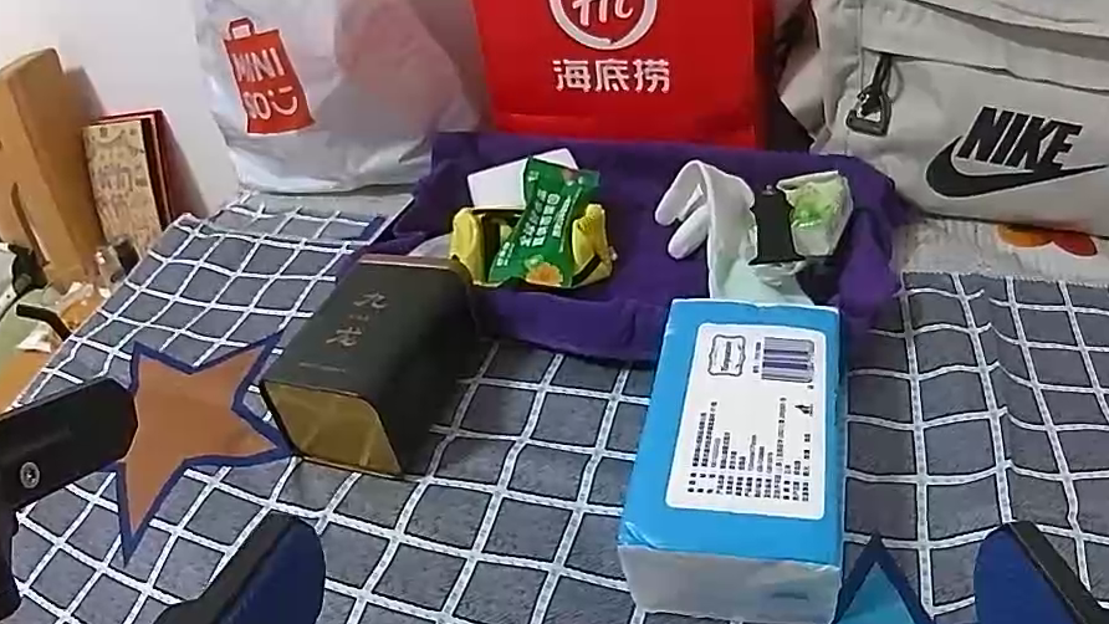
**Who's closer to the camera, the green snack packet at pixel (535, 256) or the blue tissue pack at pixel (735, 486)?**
the blue tissue pack

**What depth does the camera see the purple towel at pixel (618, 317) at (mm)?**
Around 429 millimetres.

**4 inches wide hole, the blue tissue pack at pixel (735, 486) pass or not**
Yep

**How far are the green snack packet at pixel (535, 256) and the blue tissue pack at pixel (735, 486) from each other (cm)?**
roughly 23.1 centimetres

